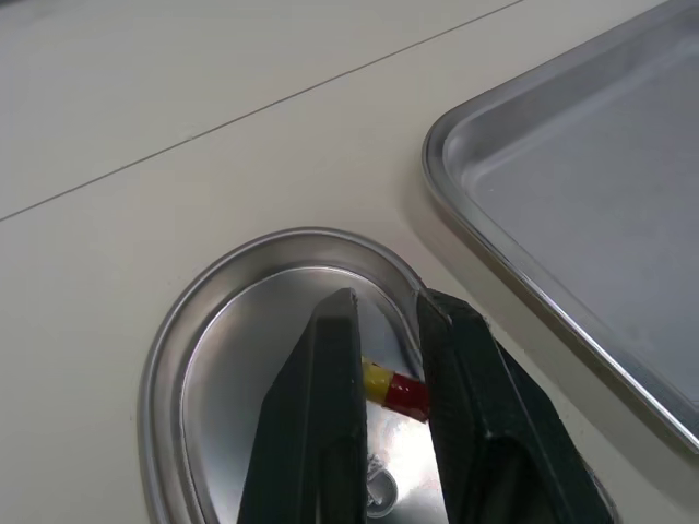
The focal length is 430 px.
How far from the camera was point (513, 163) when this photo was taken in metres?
0.228

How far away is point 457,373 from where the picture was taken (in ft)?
0.221

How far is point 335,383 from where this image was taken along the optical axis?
6.5 centimetres

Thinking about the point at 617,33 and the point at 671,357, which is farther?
the point at 617,33

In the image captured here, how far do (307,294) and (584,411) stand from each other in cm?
11.6

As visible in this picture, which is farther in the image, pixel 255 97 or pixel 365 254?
pixel 255 97

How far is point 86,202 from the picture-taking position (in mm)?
226

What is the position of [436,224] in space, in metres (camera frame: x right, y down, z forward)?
(0.040, -0.019, 0.208)

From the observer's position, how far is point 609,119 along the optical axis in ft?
0.811

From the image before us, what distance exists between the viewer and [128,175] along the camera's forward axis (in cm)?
23.6

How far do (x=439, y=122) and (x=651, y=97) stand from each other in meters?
0.148

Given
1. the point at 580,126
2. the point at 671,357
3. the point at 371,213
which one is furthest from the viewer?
the point at 580,126

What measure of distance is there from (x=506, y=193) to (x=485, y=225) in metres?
0.051

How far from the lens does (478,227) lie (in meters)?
0.176

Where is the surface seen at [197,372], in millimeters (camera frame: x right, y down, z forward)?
(-61, 43, 168)

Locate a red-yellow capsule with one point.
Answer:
(394, 388)

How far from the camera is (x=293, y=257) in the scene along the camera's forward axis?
7.30 inches

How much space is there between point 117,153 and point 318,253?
0.149 m

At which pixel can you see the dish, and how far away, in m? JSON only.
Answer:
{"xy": [208, 326], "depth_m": 0.177}
